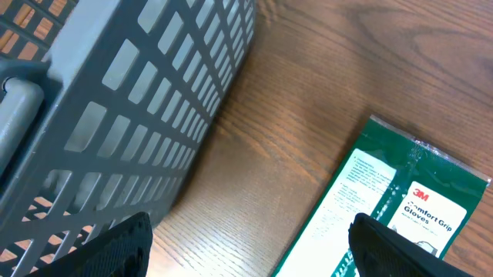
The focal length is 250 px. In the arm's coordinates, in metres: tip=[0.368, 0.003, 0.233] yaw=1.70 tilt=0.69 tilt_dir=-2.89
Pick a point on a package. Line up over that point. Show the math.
Package: at (399, 181)
Spot straight below the gripper: (265, 206)
Gap right in the image ≈ 0.152 m
Gap up in the image ≈ 0.030 m
Image right, in the arm's axes = (cos(yaw), sin(yaw)) = (cos(1.70), sin(1.70)) = (-0.129, 0.992)
Image up, in the arm's axes = (-sin(yaw), cos(yaw)) = (-0.992, -0.129)
Move = gap right × image right + gap up × image up = 0.152 × (-0.129, 0.992) + 0.030 × (-0.992, -0.129) = (-0.049, 0.147) m
New position = tip + move = (0.368, 0.003) + (-0.049, 0.147) = (0.319, 0.150) m
Length of the move = √((-0.049)² + 0.147²) = 0.155 m
Lined up before moving (within 0.02 m)? 0.155 ≥ 0.02, so no
